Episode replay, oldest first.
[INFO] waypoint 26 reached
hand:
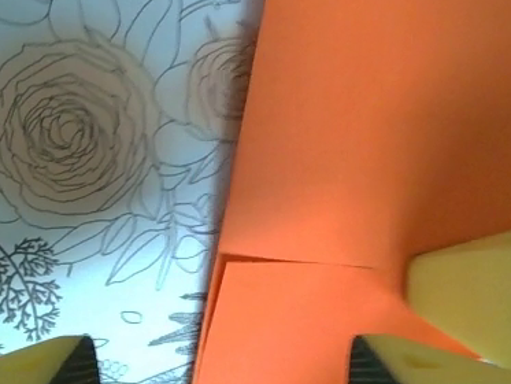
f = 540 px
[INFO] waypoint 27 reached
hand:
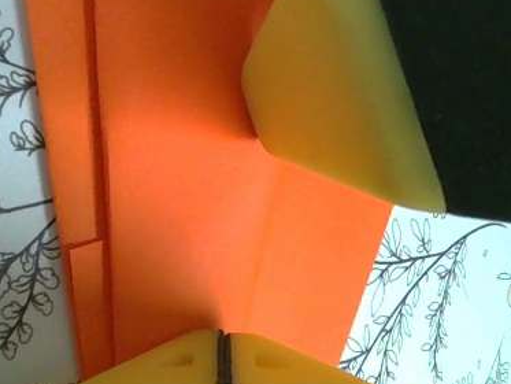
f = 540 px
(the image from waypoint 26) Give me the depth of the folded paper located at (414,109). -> 0.15 meters
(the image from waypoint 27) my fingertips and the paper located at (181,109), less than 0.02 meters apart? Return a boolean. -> False
